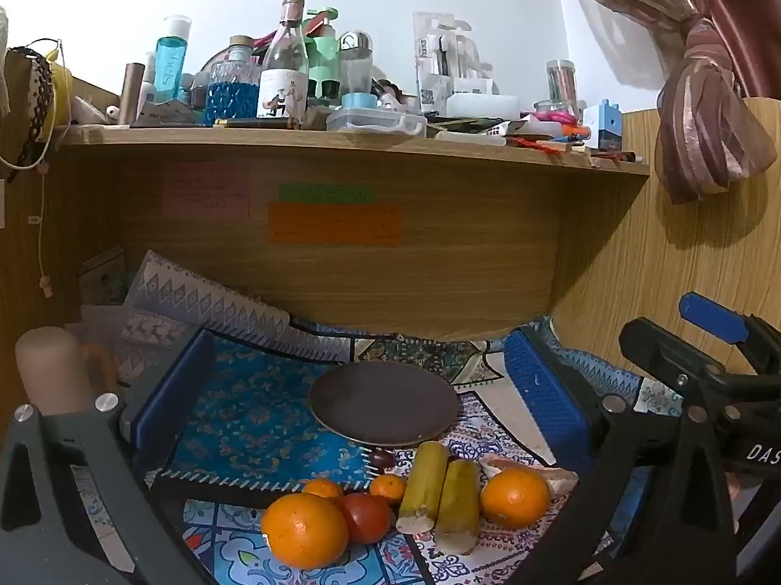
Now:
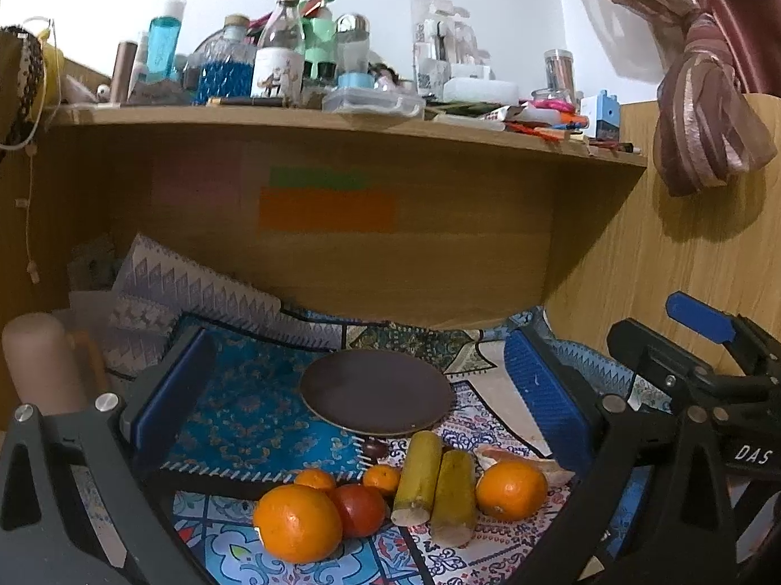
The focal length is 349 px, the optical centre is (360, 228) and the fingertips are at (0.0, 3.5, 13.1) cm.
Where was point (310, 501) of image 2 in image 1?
[317, 509]
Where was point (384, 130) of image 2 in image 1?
[387, 149]
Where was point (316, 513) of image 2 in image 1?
[322, 520]
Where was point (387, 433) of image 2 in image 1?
[394, 444]
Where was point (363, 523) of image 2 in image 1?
[368, 530]
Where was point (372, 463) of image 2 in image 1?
[379, 473]
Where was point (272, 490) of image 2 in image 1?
[280, 498]
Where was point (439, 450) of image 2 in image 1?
[445, 460]
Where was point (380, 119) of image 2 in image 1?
[383, 138]
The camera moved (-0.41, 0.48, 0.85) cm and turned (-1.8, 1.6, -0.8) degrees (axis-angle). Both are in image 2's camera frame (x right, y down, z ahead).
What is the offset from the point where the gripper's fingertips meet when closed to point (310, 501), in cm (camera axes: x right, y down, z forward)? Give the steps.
In image 1: (317, 509)
Lens distortion: too large to triangulate
Depth ≈ 17.9 cm
Right of the camera ≈ -3.3 cm
Down from the camera ≈ 18.3 cm
Offset = (right, down, depth) - fingertips = (-3.3, 18.3, 17.9) - (0.0, 3.5, 13.1) = (-3.3, 14.8, 4.8) cm
Between the fingers? no
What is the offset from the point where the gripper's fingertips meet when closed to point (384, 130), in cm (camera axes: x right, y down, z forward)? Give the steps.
In image 1: (387, 149)
Lens distortion: small
Corrected for the turn = (387, 149) rotated by (1.8, -1.6, 0.8) degrees = (379, 138)
Disparity in y = 138 - 130 = 8 px, too small to triangulate
Depth ≈ 29.6 cm
Right of the camera ≈ 2.1 cm
Down from the camera ≈ -8.6 cm
Offset = (right, down, depth) - fingertips = (2.1, -8.6, 29.6) - (0.0, 3.5, 13.1) = (2.1, -12.1, 16.5) cm
Between the fingers? no
